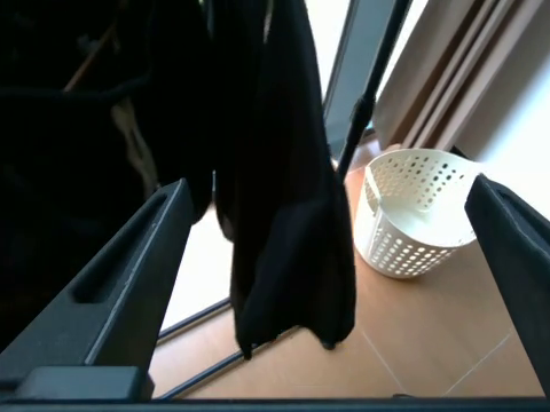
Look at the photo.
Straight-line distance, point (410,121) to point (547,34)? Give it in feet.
about 1.7ft
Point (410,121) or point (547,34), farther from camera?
point (410,121)
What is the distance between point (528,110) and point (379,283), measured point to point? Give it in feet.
about 2.7ft
